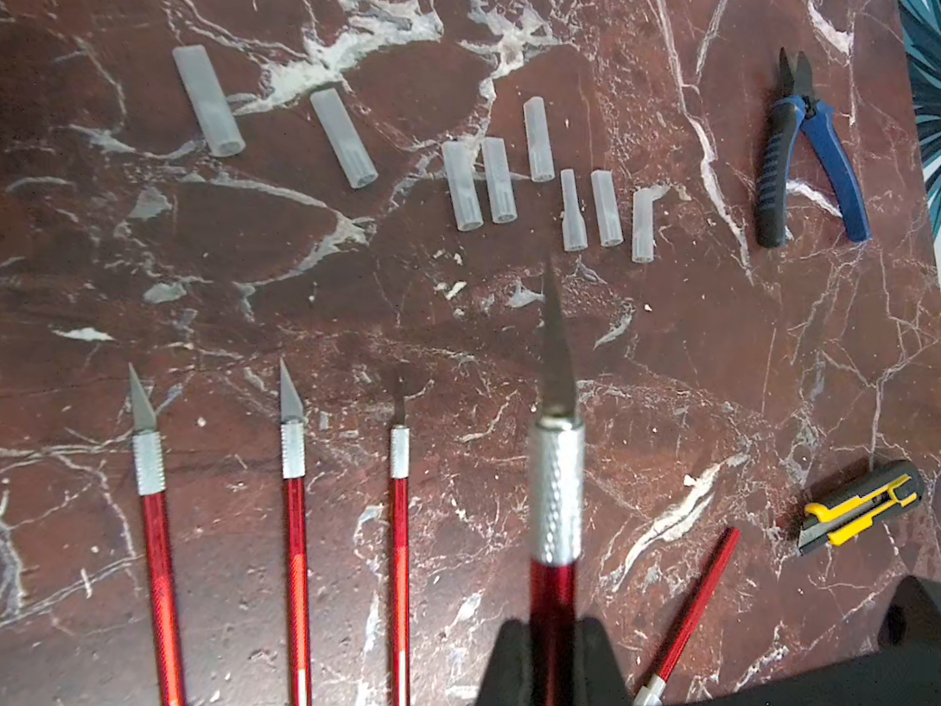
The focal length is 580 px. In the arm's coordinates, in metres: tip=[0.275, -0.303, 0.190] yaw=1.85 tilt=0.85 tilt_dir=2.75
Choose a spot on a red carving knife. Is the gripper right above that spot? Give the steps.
Red carving knife: at (144, 442)
Going straight down, the gripper lands at: (547, 641)
Gap right in the picture ≈ -0.056 m
Gap up in the picture ≈ 0.026 m
Picture right, in the arm's axes = (cos(yaw), sin(yaw)) = (cos(1.85), sin(1.85)) = (-0.276, 0.961)
Picture up, in the arm's axes = (-sin(yaw), cos(yaw)) = (-0.961, -0.276)
Move = gap right × picture right + gap up × picture up = -0.056 × (-0.276, 0.961) + 0.026 × (-0.961, -0.276) = (-0.010, -0.061) m
New position = tip + move = (0.275, -0.303) + (-0.010, -0.061) = (0.265, -0.364) m
Distance to move = √((-0.010)² + (-0.061)²) = 0.062 m
Lined up (within 0.02 m)? 0.062 ≥ 0.02, so no
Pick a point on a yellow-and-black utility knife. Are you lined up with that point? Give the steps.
Yellow-and-black utility knife: at (836, 518)
Going straight down, the gripper lands at: (547, 641)
Gap right in the picture ≈ 0.338 m
Gap up in the picture ≈ -0.033 m, ignoring height (the point only appears above the landing spot because of the viewpoint)
Picture right, in the arm's axes = (cos(yaw), sin(yaw)) = (cos(1.85), sin(1.85)) = (-0.276, 0.961)
Picture up, in the arm's axes = (-sin(yaw), cos(yaw)) = (-0.961, -0.276)
Move = gap right × picture right + gap up × picture up = 0.338 × (-0.276, 0.961) + (-0.033) × (-0.961, -0.276) = (-0.062, 0.334) m
New position = tip + move = (0.275, -0.303) + (-0.062, 0.334) = (0.213, 0.031) m
Distance to move = √((-0.062)² + 0.334²) = 0.340 m
Lined up (within 0.02 m)? 0.340 ≥ 0.02, so no
